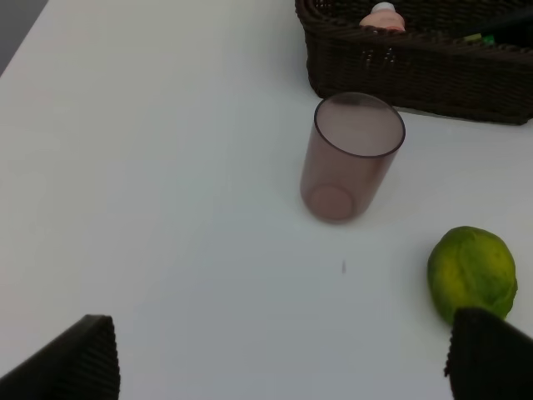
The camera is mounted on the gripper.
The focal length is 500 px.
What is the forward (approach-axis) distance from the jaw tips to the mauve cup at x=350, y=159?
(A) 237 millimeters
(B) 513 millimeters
A
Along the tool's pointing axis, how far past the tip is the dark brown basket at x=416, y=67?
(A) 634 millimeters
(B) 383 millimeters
B
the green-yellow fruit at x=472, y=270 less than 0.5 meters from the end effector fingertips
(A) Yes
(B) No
A
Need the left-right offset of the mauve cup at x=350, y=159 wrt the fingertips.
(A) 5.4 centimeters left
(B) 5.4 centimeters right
B
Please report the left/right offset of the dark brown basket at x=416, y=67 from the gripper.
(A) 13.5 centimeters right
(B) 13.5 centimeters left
A
